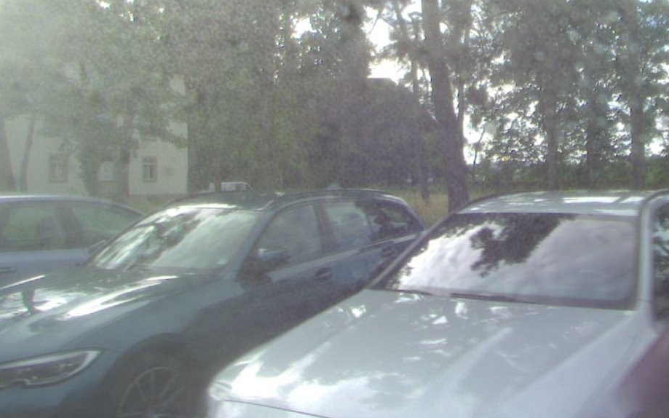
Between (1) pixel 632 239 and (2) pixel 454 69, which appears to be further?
(2) pixel 454 69

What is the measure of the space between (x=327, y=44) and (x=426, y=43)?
44.5ft

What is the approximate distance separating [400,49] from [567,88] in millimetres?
40154

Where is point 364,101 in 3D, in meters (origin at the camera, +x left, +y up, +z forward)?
(-0.43, 1.42, 9.79)

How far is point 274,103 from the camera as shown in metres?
25.4

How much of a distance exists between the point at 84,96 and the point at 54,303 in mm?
28216

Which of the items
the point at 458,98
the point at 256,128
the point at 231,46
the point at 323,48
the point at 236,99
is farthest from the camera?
the point at 256,128

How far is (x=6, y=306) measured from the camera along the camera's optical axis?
4.44 m

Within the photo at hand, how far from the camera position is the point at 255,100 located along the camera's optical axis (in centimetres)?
2592

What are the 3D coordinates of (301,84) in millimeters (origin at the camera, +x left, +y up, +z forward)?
(1042, 3946, 23839)

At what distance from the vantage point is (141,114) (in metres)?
35.1

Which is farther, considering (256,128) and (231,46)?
(256,128)

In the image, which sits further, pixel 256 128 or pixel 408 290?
pixel 256 128

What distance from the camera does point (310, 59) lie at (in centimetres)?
2379

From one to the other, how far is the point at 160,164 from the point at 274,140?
143 feet

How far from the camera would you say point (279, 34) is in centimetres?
954

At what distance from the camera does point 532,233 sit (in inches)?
148

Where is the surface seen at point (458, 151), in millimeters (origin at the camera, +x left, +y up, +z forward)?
(-2591, 1141, 14558)

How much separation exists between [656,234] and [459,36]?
829 centimetres

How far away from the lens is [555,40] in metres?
12.2

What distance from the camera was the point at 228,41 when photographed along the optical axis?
9.59 m

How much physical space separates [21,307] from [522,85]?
5335 cm

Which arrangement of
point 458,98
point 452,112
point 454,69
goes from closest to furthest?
point 454,69
point 452,112
point 458,98
